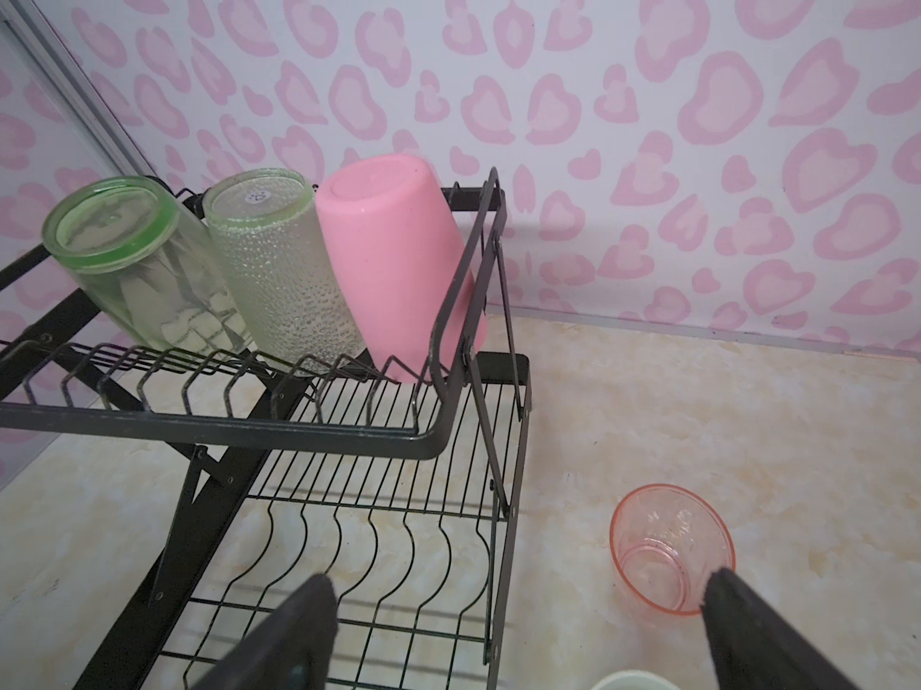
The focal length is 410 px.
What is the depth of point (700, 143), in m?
0.40
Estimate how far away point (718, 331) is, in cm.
54.3
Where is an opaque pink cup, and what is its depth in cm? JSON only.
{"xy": [384, 212], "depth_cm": 18.5}
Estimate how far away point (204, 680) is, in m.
0.07
